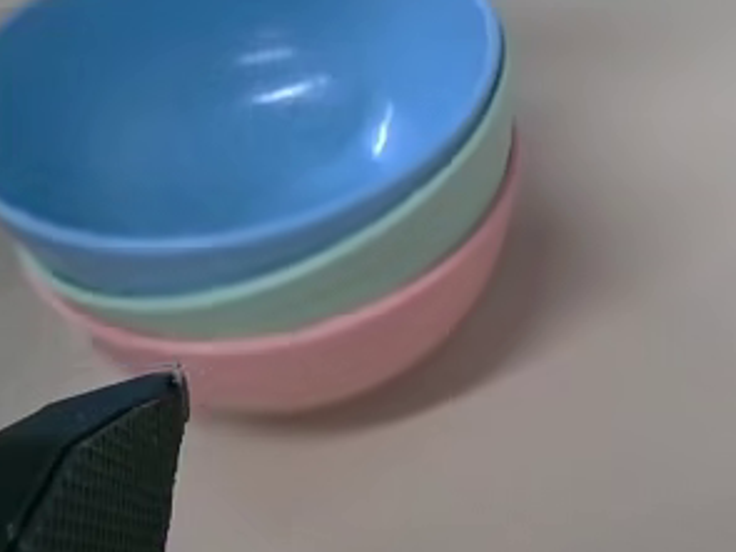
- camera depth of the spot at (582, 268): 30.6 cm
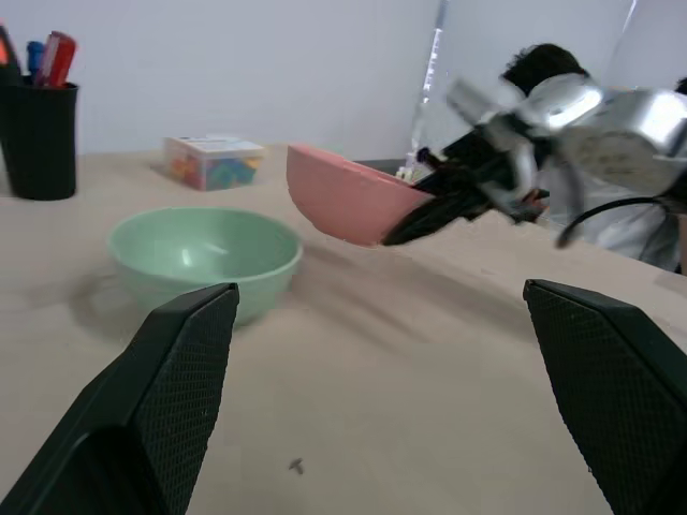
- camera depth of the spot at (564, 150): 31.5 cm
